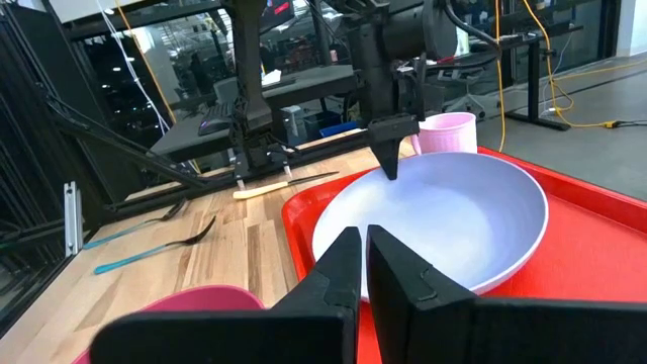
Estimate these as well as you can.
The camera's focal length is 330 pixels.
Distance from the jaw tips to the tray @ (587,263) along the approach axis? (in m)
0.163 m
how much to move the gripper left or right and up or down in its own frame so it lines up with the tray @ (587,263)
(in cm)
Right 23.1 cm, down 12.2 cm
